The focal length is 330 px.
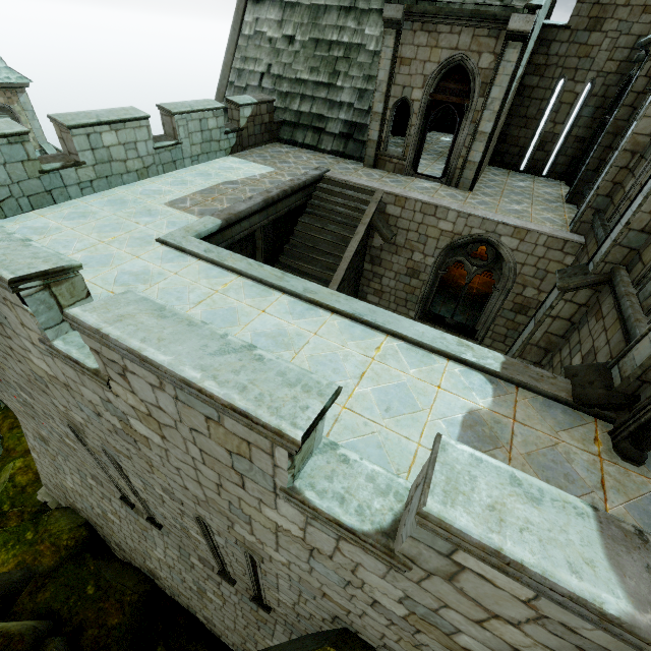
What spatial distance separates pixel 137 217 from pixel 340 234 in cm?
615

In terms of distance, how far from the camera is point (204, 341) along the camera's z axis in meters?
2.81

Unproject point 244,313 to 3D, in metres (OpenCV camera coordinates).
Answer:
(-1.43, -0.21, 5.74)

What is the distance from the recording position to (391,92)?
11570 millimetres

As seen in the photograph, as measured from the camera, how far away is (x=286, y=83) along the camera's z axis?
14.7 metres

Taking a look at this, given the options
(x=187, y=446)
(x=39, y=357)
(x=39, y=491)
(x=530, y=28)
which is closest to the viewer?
(x=187, y=446)

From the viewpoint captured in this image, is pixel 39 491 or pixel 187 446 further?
pixel 39 491

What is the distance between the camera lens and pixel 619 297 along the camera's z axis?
236 inches

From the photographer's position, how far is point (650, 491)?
3.95 meters

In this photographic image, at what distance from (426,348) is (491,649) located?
143 inches

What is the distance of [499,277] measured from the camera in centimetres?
1134

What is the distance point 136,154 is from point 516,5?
11339mm

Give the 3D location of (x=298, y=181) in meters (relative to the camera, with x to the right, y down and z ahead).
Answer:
(-0.91, -4.85, 10.97)

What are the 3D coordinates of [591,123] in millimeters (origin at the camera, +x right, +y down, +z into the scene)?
(10617, -8059, 12992)

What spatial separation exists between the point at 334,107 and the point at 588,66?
9656 mm

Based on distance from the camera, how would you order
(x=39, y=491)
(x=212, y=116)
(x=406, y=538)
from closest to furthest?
(x=406, y=538), (x=212, y=116), (x=39, y=491)

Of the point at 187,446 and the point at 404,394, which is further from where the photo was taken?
the point at 404,394

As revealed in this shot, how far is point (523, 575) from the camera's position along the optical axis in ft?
5.63

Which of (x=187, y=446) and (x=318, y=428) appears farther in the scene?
(x=187, y=446)

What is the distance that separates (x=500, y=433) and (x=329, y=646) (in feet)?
11.5

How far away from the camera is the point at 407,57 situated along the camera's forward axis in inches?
426

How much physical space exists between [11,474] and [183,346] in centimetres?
1742

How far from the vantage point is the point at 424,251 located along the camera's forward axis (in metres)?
11.9
